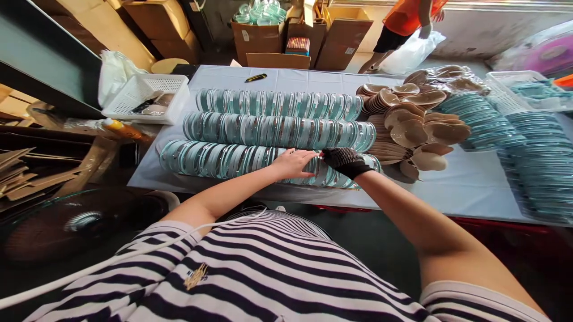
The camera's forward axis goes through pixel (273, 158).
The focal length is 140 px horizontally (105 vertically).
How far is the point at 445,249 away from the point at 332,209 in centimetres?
105.5

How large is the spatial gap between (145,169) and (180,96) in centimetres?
53.6

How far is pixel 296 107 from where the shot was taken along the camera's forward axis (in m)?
0.556

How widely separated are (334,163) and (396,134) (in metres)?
0.501

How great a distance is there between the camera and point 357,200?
607mm

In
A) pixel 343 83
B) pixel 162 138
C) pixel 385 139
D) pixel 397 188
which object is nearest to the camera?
pixel 397 188

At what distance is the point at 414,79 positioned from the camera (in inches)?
35.46

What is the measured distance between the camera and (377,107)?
0.692 meters

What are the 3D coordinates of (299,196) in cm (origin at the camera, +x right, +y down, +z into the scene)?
(10.6, 20.3, 56.9)

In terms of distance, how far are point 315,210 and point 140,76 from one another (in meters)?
1.781

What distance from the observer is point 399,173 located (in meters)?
0.682

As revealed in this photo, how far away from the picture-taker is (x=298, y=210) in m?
1.283

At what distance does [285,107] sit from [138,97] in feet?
2.937

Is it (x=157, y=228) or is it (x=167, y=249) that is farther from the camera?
(x=157, y=228)

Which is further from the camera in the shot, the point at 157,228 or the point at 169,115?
the point at 169,115

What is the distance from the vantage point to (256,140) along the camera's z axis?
0.513m

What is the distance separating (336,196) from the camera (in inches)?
24.29

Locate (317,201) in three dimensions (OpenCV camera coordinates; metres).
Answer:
(0.189, 0.239, 0.593)

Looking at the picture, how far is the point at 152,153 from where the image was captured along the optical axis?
71.5cm

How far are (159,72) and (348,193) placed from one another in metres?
1.677

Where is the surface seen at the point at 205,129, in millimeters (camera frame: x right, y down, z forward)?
(-243, -137, 512)

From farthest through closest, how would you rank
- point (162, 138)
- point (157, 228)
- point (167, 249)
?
point (162, 138), point (157, 228), point (167, 249)

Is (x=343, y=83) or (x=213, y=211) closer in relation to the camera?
(x=213, y=211)
